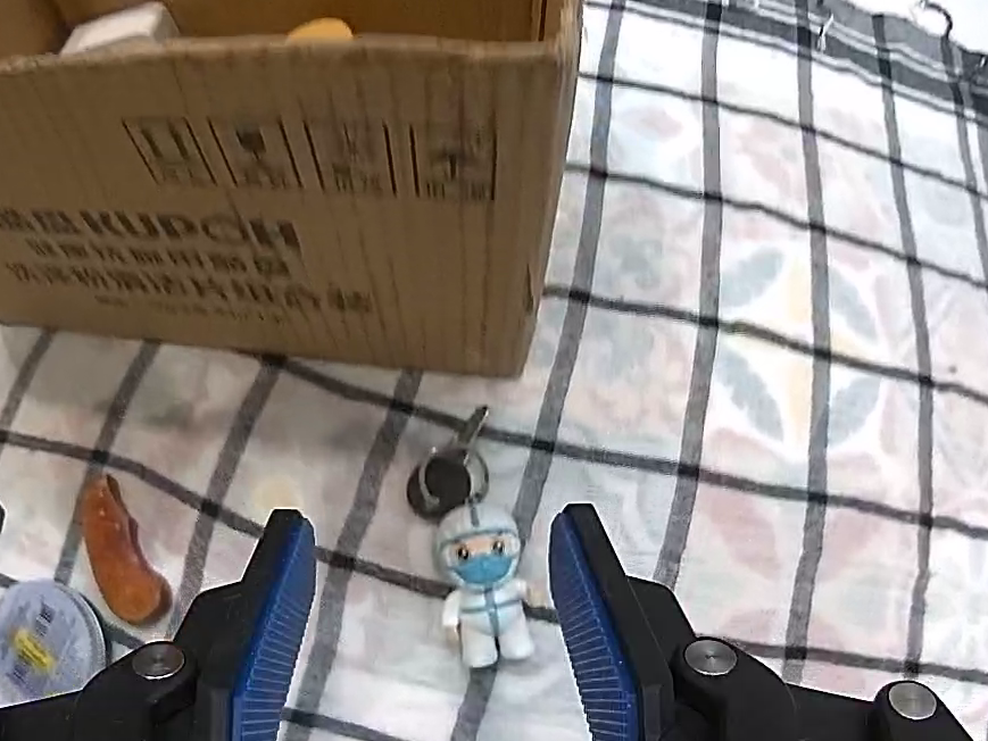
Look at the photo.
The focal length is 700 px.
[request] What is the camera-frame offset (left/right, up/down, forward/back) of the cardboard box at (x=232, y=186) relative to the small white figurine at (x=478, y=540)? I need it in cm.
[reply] 6.1 centimetres to the left, 9.5 centimetres up, 4.8 centimetres back.
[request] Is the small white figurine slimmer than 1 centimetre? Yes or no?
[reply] No.
